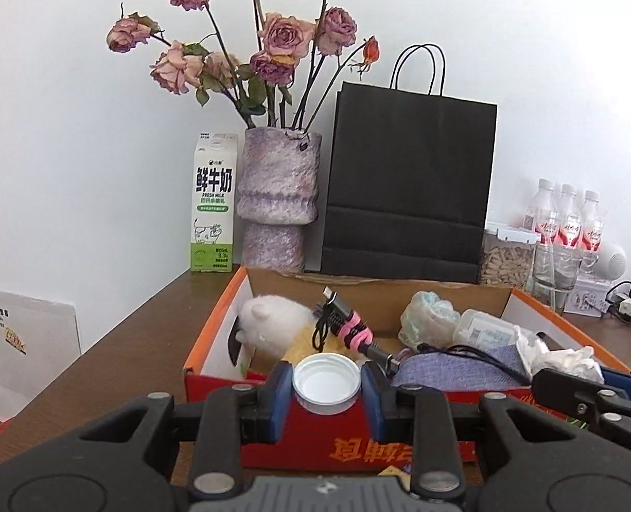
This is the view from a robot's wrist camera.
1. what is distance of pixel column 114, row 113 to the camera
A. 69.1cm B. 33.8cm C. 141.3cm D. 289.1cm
A
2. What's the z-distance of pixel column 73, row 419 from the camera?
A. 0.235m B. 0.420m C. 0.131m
A
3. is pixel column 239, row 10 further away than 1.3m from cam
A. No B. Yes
A
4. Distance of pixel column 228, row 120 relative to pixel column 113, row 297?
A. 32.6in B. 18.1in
B
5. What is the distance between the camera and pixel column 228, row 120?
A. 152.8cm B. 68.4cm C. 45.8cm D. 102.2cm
B
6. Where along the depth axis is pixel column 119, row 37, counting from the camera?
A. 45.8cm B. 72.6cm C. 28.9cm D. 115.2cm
A
